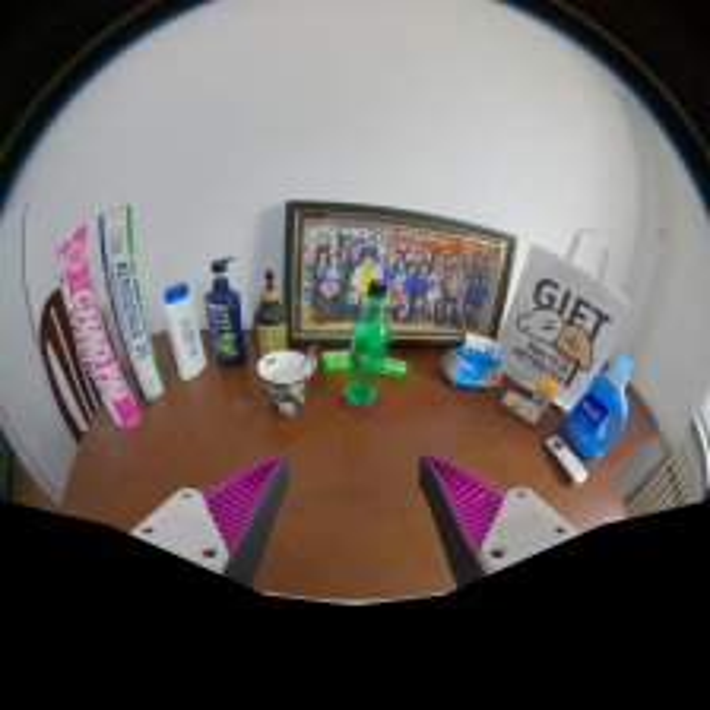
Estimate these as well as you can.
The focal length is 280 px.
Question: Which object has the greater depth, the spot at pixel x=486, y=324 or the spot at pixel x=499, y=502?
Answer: The spot at pixel x=486, y=324

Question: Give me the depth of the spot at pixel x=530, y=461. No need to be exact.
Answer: 45 cm

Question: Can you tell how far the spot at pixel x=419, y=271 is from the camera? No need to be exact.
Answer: 66 cm

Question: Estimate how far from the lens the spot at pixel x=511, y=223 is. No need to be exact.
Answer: 68 cm

